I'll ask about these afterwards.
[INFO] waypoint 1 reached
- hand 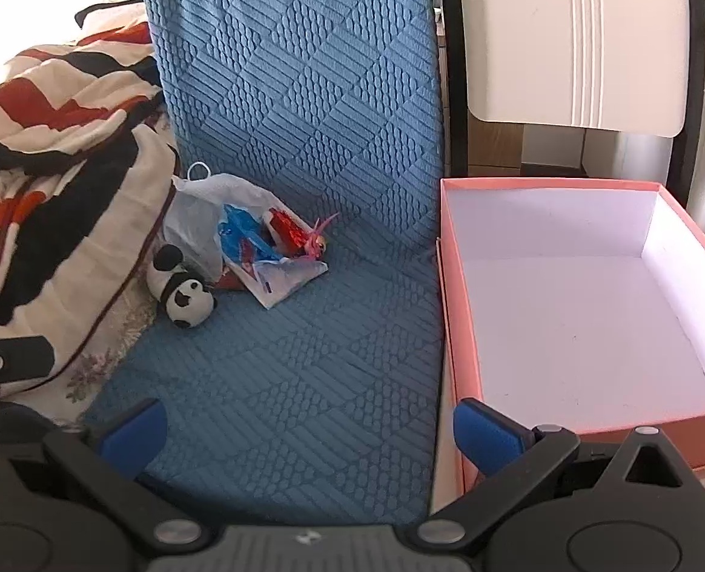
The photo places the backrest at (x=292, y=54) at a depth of 48.4 cm.
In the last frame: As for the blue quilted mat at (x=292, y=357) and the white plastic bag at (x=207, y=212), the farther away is the white plastic bag.
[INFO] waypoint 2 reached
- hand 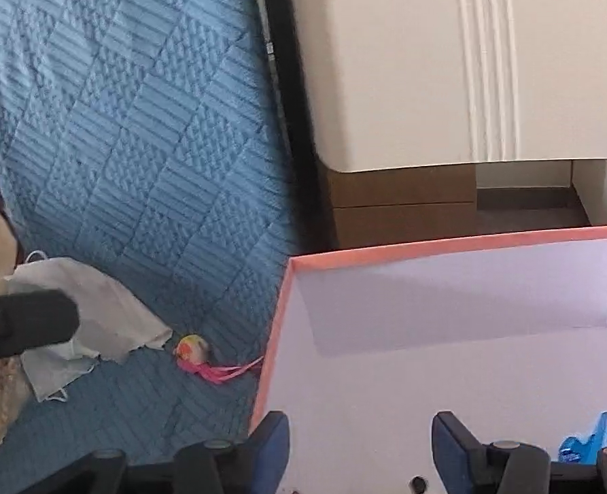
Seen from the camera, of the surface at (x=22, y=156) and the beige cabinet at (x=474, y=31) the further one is the surface at (x=22, y=156).
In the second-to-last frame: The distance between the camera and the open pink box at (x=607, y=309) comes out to 47.5 cm.
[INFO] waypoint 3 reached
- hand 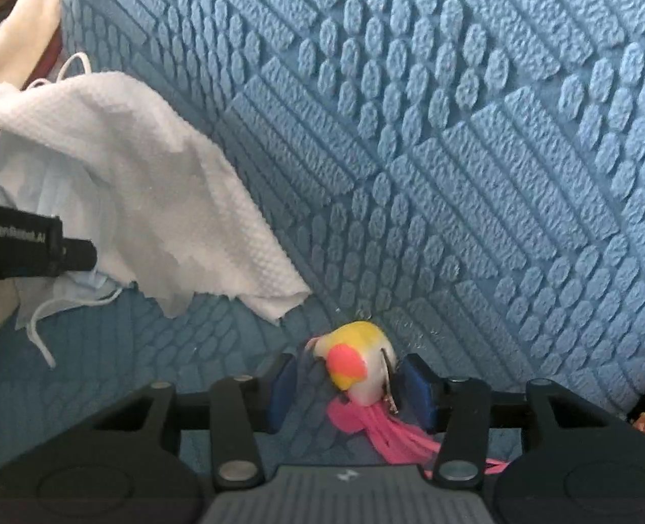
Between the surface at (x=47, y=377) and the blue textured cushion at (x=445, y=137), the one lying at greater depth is the surface at (x=47, y=377).
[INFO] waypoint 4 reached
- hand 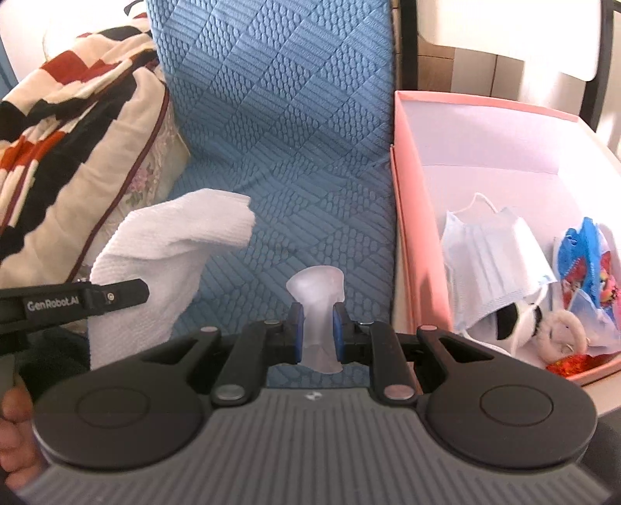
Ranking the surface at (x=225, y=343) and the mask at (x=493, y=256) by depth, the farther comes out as the mask at (x=493, y=256).
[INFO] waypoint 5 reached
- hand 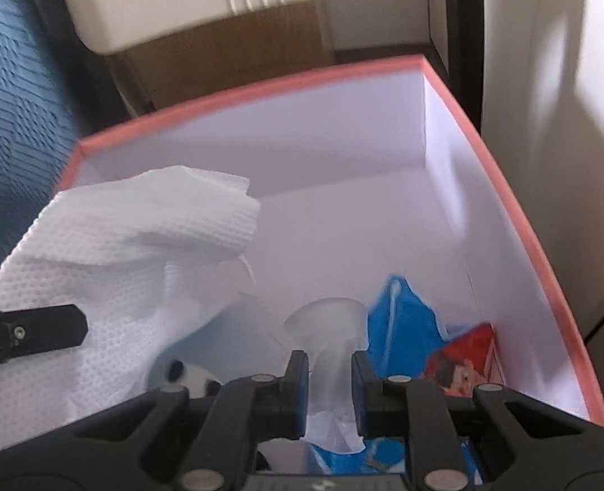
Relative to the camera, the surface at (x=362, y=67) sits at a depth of 30.9 cm.
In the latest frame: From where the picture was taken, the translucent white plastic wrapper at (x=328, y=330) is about 14.6 cm away.
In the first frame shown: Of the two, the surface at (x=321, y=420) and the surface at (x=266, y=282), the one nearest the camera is the surface at (x=321, y=420).
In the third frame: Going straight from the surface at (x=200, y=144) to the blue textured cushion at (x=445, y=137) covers 11.4 cm.
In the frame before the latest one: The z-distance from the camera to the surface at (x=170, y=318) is 21.6 cm.
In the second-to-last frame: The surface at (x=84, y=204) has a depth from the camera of 28.7 cm.
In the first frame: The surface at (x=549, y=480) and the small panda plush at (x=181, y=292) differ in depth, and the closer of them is the surface at (x=549, y=480).
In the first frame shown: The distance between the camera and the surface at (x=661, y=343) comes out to 42.0 cm.
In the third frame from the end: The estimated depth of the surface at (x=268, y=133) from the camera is 15.2 cm.
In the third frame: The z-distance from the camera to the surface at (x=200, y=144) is 17.0 cm.
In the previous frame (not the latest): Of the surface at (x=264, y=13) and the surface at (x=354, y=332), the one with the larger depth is the surface at (x=264, y=13).
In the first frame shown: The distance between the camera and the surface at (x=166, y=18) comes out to 46.7 cm.
